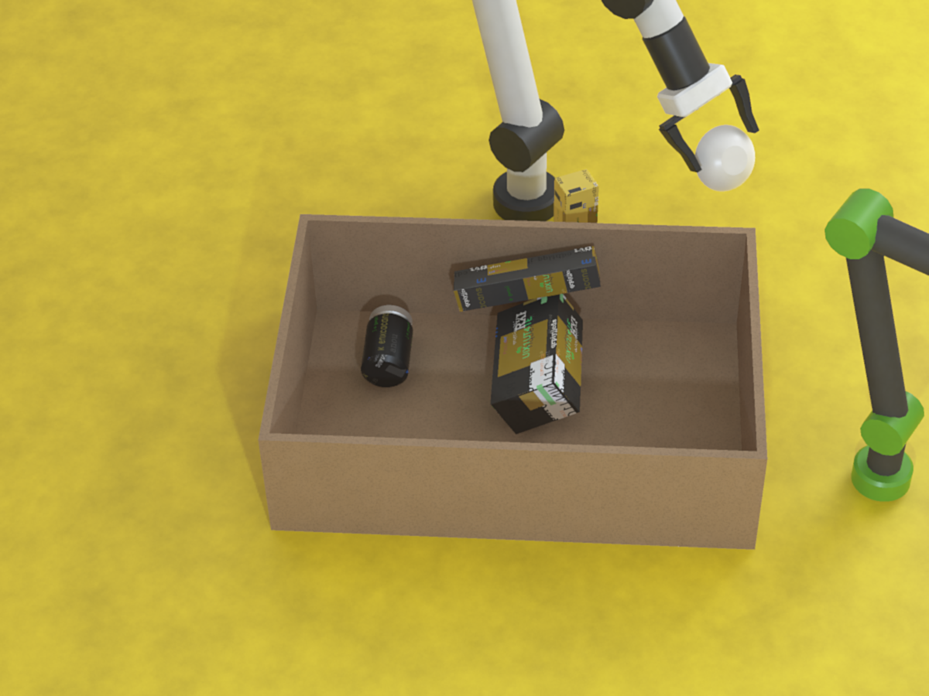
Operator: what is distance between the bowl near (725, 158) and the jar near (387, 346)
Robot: 0.50 meters.
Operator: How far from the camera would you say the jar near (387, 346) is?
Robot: 2.59 meters.
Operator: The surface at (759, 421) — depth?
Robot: 2.35 meters.
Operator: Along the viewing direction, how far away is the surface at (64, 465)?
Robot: 2.55 meters.
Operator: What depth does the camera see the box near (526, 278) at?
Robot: 2.58 meters.
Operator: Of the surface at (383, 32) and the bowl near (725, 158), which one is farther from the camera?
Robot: The surface at (383, 32).
